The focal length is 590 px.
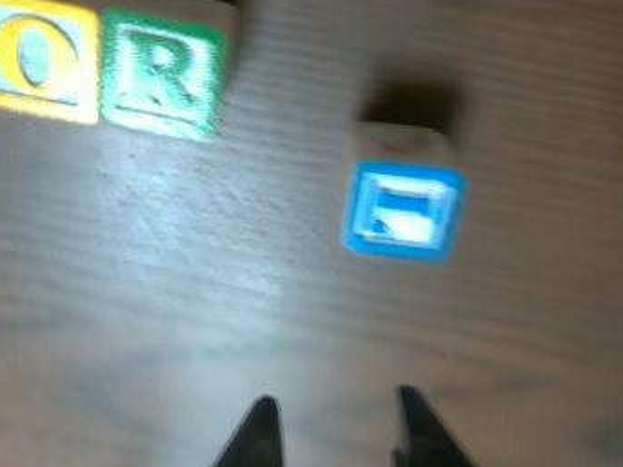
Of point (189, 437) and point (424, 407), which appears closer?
point (424, 407)

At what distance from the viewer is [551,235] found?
21.1 centimetres

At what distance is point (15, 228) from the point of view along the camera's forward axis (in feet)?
0.682

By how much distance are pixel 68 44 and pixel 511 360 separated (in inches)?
7.87

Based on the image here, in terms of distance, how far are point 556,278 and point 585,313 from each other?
0.023 metres

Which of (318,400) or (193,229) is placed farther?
(318,400)

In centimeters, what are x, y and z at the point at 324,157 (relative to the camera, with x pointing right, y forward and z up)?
(0.4, 19.5, 2.5)

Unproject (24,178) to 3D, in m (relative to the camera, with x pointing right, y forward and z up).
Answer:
(-0.096, 0.198, 0.018)

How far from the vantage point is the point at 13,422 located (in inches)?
10.24

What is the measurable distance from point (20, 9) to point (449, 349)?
189mm

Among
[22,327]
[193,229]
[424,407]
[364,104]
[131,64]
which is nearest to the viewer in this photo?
[424,407]

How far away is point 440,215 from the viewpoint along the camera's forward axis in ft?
0.556

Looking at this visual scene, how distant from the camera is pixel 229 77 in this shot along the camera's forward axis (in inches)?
7.09

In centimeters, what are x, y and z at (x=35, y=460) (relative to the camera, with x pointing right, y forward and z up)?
(-12.8, 27.4, -10.5)

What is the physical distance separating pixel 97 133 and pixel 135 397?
0.120 metres

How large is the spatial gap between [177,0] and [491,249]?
0.135 metres

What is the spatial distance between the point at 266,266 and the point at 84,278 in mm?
68

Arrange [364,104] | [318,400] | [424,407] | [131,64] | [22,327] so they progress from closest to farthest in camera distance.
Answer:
[424,407]
[131,64]
[364,104]
[22,327]
[318,400]

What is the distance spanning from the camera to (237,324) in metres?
0.232

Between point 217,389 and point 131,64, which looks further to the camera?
point 217,389

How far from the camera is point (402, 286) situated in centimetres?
22.3

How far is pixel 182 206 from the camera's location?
0.204m

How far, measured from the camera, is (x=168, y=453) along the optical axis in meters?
0.272
